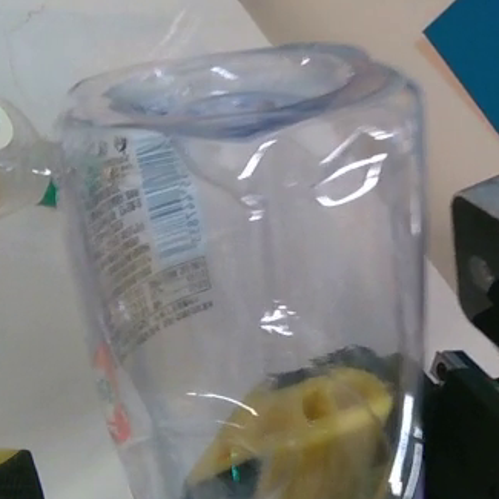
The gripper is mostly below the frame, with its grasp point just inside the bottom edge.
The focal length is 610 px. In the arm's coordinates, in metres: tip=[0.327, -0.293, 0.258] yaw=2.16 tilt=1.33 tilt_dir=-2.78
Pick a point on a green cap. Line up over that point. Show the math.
Green cap: at (49, 195)
Spot straight below the gripper: below the picture
Offset right in the picture ≈ -0.040 m
Offset up in the picture ≈ 0.228 m
Picture right, in the arm's axes = (cos(yaw), sin(yaw)) = (cos(2.16), sin(2.16)) = (-0.556, 0.831)
Picture up, in the arm's axes = (-sin(yaw), cos(yaw)) = (-0.831, -0.556)
Move = offset right * picture right + offset up * picture up = -0.040 * (-0.556, 0.831) + 0.228 * (-0.831, -0.556) = (-0.167, -0.160) m
Target = tip + move = (0.327, -0.293) + (-0.167, -0.160) = (0.160, -0.453) m
Distance to move = sqrt((-0.167)^2 + (-0.160)^2) = 0.231 m
Lined up already (within 0.02 m)? 0.231 >= 0.02, so no
